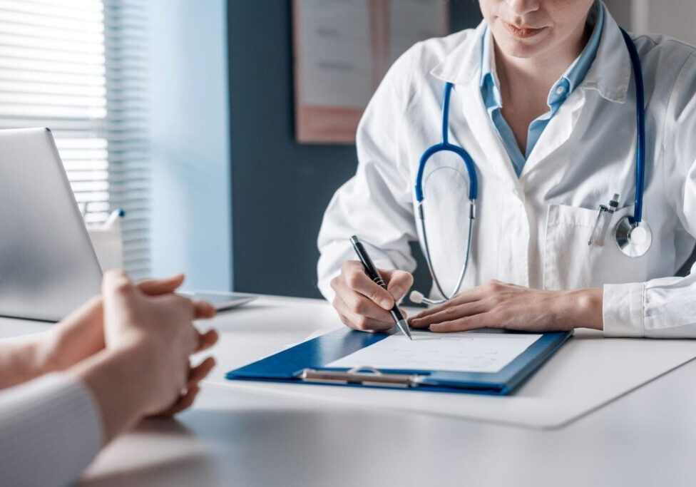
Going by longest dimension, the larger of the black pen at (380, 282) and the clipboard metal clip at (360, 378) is the black pen.
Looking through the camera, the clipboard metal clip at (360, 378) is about 1.18 meters away.
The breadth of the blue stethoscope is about 0.30 meters.
